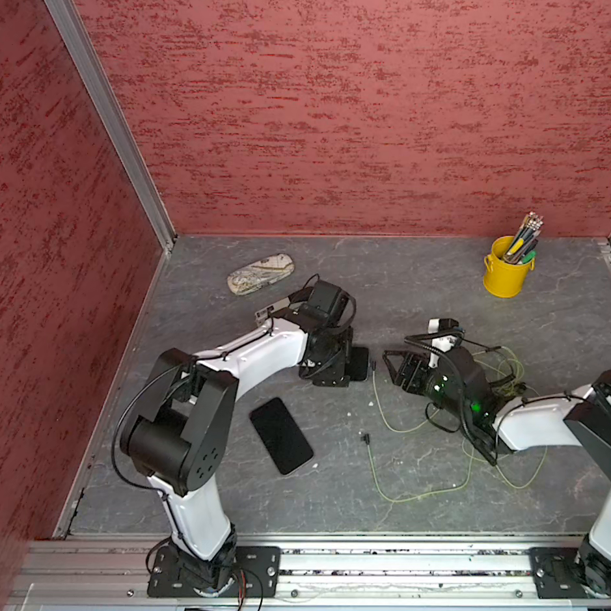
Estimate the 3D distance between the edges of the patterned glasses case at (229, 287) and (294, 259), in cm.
16.5
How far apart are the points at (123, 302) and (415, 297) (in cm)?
67.0
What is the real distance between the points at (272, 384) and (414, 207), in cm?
55.7
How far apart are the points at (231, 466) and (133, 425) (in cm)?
41.7
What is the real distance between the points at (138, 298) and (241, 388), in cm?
73.1
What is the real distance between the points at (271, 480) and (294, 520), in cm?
8.2
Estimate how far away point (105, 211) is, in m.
0.985
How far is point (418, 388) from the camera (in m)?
0.829
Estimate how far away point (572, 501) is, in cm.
83.7
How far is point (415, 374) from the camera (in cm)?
81.0
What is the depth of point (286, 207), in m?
1.191
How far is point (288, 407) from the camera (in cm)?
93.9
